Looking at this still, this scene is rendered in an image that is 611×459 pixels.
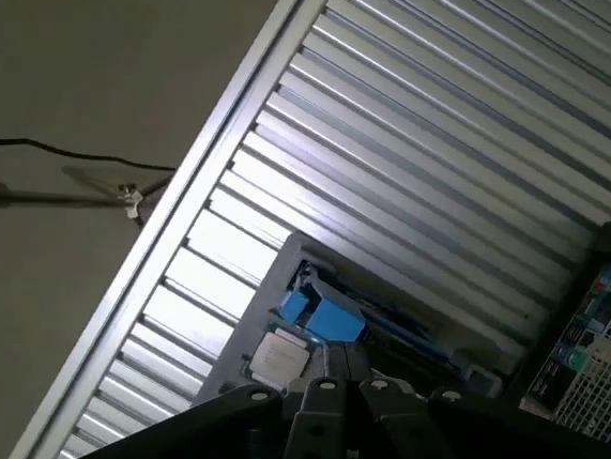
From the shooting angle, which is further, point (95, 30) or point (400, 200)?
point (95, 30)

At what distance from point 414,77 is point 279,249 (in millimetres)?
193

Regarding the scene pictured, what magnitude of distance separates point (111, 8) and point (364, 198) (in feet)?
3.71

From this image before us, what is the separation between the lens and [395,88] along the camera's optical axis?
37.0 centimetres

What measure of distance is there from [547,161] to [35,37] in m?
1.32

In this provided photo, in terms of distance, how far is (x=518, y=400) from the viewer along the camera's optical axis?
1.177 feet

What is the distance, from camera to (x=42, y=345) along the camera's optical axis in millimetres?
1168

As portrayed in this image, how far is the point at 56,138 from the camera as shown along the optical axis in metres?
1.16

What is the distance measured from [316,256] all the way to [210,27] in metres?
1.00

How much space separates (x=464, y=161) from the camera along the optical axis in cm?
37.1

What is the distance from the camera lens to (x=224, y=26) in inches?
44.98

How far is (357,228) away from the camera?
37.3 centimetres

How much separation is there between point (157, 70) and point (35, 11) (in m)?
0.37

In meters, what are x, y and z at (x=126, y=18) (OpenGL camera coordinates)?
(-0.487, 0.574, -1.153)

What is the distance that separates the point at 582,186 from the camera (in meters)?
0.37

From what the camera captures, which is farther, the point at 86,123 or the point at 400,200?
the point at 86,123

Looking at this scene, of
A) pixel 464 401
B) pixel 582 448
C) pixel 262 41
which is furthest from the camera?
pixel 262 41

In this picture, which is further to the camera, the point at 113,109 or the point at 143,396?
the point at 113,109

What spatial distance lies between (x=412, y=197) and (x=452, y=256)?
0.207 feet

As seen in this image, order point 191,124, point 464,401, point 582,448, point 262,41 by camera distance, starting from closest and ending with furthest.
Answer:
point 582,448 < point 464,401 < point 262,41 < point 191,124

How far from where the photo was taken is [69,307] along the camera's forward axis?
45.66 inches

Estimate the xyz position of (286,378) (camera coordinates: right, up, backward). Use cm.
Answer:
(-1.6, -12.6, -35.6)

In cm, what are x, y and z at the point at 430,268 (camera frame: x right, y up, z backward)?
(11.1, -3.4, -37.3)
